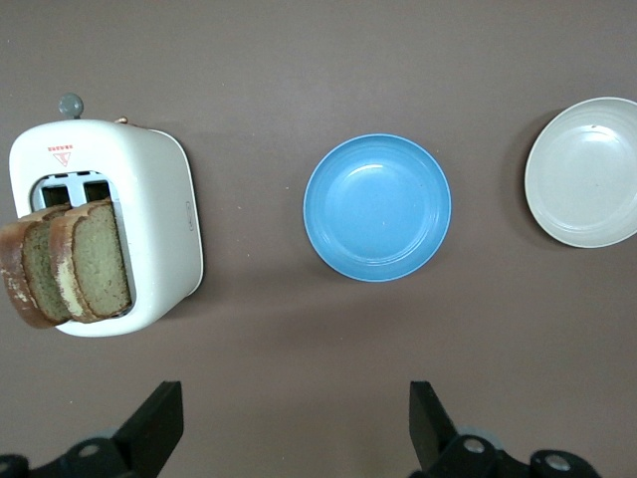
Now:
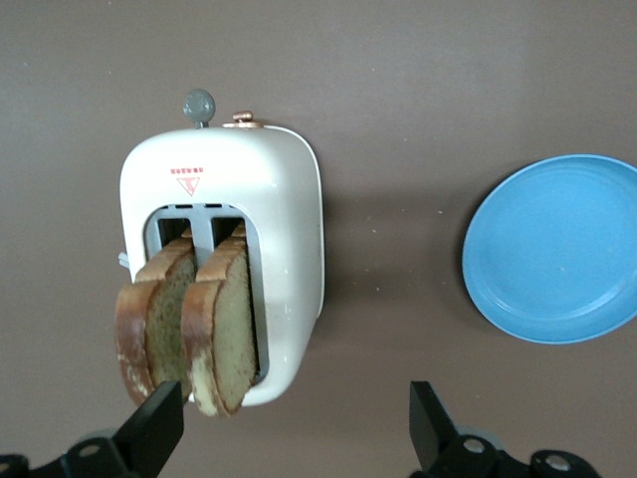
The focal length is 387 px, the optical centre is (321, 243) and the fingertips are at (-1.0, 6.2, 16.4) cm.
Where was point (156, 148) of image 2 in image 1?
[36, 133]
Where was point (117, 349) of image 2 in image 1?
[0, 265]
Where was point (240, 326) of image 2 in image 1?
[107, 259]
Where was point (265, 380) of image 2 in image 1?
[134, 308]
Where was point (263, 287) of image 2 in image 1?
[125, 232]
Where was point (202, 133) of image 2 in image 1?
[72, 122]
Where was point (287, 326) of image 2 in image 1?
[148, 263]
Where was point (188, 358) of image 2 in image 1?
[54, 264]
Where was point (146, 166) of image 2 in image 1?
[28, 146]
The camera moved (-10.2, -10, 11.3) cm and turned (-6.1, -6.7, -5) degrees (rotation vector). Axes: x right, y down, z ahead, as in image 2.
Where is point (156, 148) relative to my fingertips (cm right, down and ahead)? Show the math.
Same point in image 1: (36, 133)
Lens distortion: small
With the camera's turn undone = (36, 133) rotated by (6.1, 6.7, 5) degrees = (103, 75)
Shift in y = 75 - 148 = -73 px
Pixels from centre = 75 - 243 = -168 px
Depth = (focal length * move down - pixels from centre * move ahead) / shift = (387 * (-10) - (-168) * 11.3) / (-73) = (-3870 - (-1898.4)) / (-73) = -1971.6 / (-73) = 27.0 cm
Right of the camera = (x - centre x) * depth / focal length = (156 - 321) * 27.0 / 387 = -11.5 cm
Down from the camera = (y - centre y) * depth / focal length = (148 - 243) * 27.0 / 387 = -6.6 cm
Offset = (right, down, depth) - fingertips = (-11.5, -6.6, 27.0) - (-1.0, 6.2, 16.4) = (-10.5, -12.8, 10.6) cm
If I closed now, would that point be between the fingertips? no
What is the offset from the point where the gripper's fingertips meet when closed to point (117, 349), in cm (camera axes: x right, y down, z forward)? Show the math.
Same point in image 1: (0, 265)
Lens distortion: small
With the camera's turn undone = (0, 265) rotated by (6.1, 6.7, 5) degrees = (70, 200)
Shift in y = 200 - 349 = -149 px
Pixels from centre = 200 - 243 = -43 px
Depth = (focal length * move down - pixels from centre * move ahead) / shift = (387 * (-10) - (-43) * 11.3) / (-149) = (-3870 - (-485.9)) / (-149) = -3384.1 / (-149) = 22.7 cm
Right of the camera: about -12.1 cm
Down from the camera: about 6.3 cm
Offset = (right, down, depth) - fingertips = (-12.1, 6.3, 22.7) - (-1.0, 6.2, 16.4) = (-11.1, 0.1, 6.3) cm
If I closed now, would that point be between the fingertips? no
